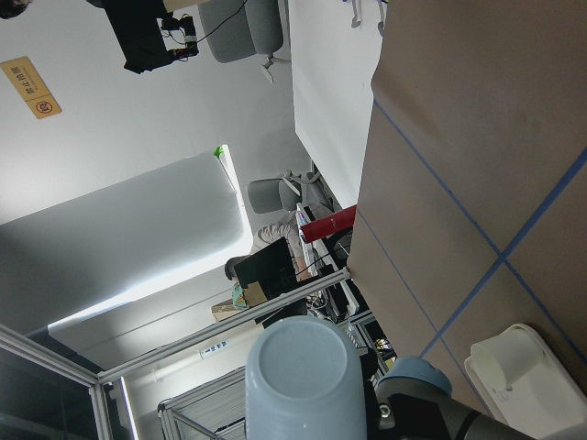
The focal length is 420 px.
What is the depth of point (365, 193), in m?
1.101
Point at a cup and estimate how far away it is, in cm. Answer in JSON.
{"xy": [508, 355], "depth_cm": 63.6}
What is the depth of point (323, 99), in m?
1.420
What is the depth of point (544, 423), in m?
0.725
